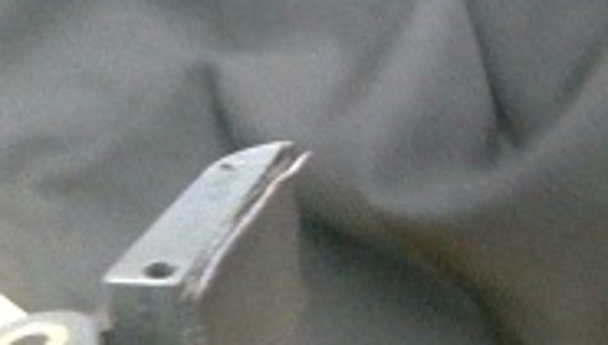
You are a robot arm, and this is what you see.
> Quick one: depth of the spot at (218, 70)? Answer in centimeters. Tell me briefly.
The spot at (218, 70) sits 22.4cm from the camera.
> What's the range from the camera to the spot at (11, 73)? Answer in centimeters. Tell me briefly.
The camera is separated from the spot at (11, 73) by 25.2cm.
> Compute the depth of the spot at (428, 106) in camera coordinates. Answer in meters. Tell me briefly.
From the viewpoint of this photo, the spot at (428, 106) is 0.177m away.
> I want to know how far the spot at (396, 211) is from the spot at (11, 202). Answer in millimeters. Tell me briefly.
The distance from the spot at (396, 211) to the spot at (11, 202) is 114mm.
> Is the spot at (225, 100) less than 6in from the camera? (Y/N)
N
